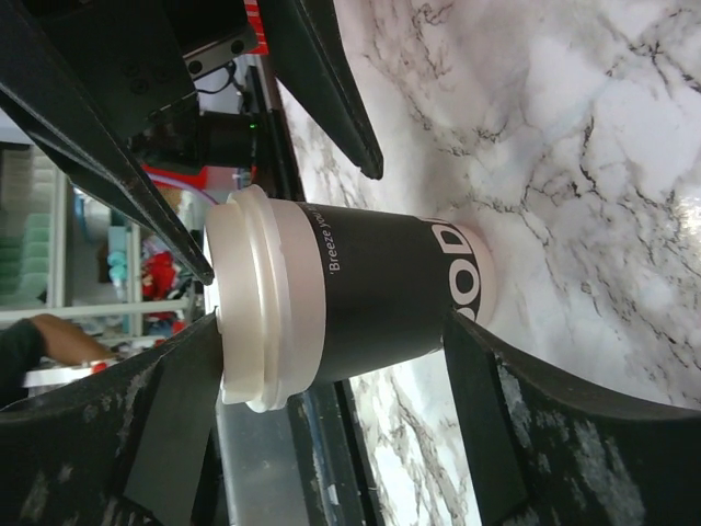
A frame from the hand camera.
1. Depth estimate for the point at <421, 296>, please. Round it. Spell it out.
seventeen centimetres
2. Does the camera see the point at <36, 101> from a shorter distance than the point at <24, 286>? True or false?
true
3. How much farther from the viewer is the point at <7, 230> than the point at <662, 329>? Round it. Spell it out.
one hundred ninety-one centimetres
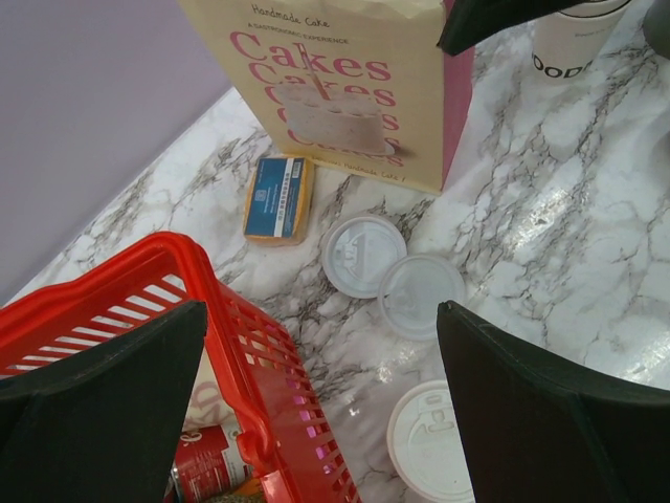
4. Depth estimate for the point at <164, 42>, please. Round it. Spell it out.
forty-eight centimetres
5. Does the camera see the point at <641, 141> from a shorter distance than the point at <252, 60>? True or false?
false
6. How much farther from the viewer is the point at <507, 282> than the point at <64, 314>? Round it. Spell it out.
sixteen centimetres
